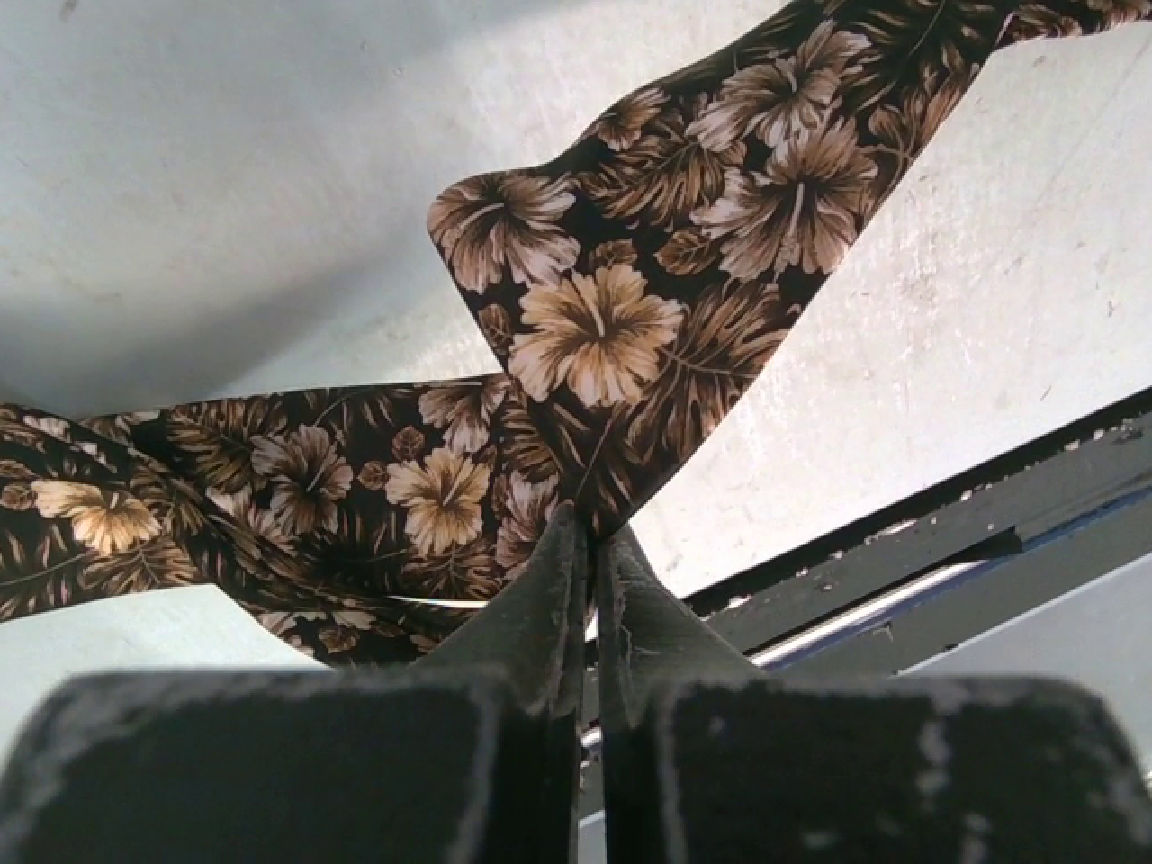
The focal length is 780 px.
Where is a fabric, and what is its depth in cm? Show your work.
Pixel: (641, 256)
Endpoints: (469, 180), (614, 529)
Apparent span = sqrt((614 - 469)**2 + (529 - 180)**2) = 378 px
Physical span ~ 6.7 cm
Distance from the camera = focal length * physical span / apparent span = 780 * 6.7 / 378 = 13.8 cm
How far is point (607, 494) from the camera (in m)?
0.127
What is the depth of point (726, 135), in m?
0.133
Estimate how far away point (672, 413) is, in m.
0.125
